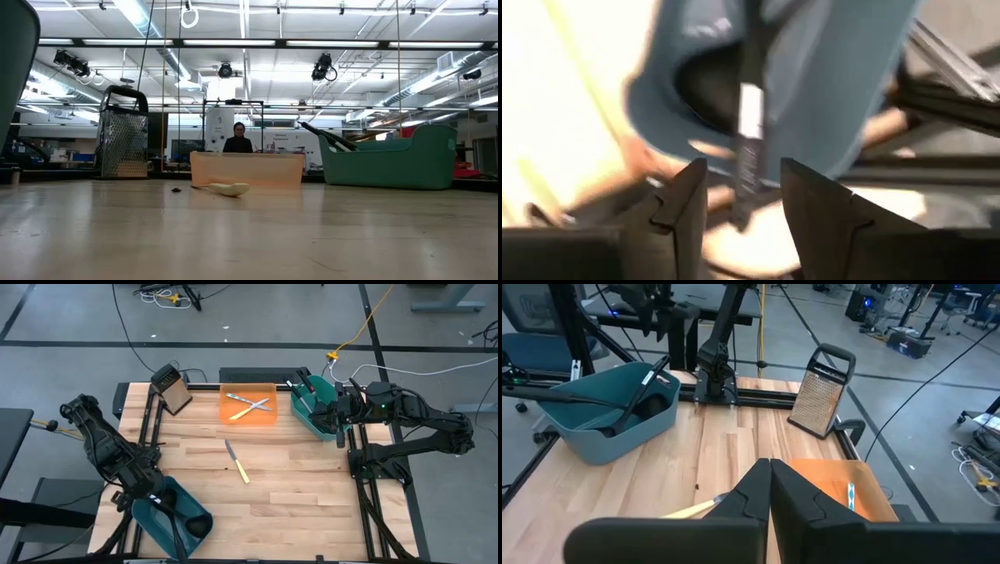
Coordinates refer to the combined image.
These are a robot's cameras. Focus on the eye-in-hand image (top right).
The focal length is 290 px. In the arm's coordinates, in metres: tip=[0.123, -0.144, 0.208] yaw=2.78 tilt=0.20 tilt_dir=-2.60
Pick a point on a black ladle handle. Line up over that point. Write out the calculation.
Black ladle handle: pixel (749, 134)
Going straight down, the gripper lands at: (707, 108)
Offset right in the image: about 0.023 m
Offset up in the image: about -0.008 m
Image right, in the arm's axes = (cos(yaw), sin(yaw)) = (cos(2.78), sin(2.78)) = (-0.935, 0.354)
Image up, in the arm's axes = (-sin(yaw), cos(yaw)) = (-0.354, -0.935)
Move = offset right * image right + offset up * image up = 0.023 * (-0.935, 0.354) + (-0.008) * (-0.354, -0.935) = (-0.019, 0.016) m
Target = tip + move = (0.123, -0.144) + (-0.019, 0.016) = (0.104, -0.128) m
Length of the move = sqrt((-0.019)^2 + 0.016^2) = 0.025 m
Lined up to begin with (within 0.02 m)? 0.025 >= 0.02, so no
